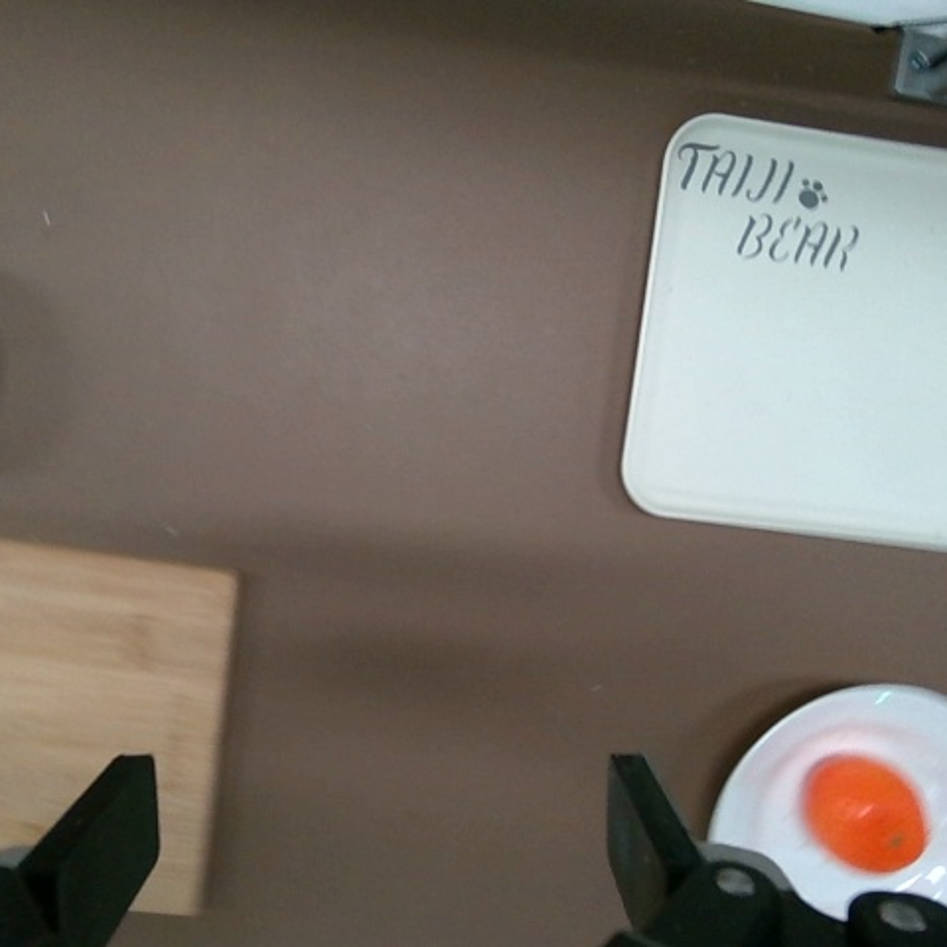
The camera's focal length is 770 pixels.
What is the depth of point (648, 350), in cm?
51.8
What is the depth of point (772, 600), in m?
0.538
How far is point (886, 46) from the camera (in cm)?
51.3
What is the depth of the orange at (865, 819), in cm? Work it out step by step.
Real size ~ 7.4 cm
Edges: (865, 756), (865, 871)
Apparent size = 871 - 756 = 115 px
Depth = focal length * real size / apparent size = 770 * 7.4 / 115 = 49.5 cm
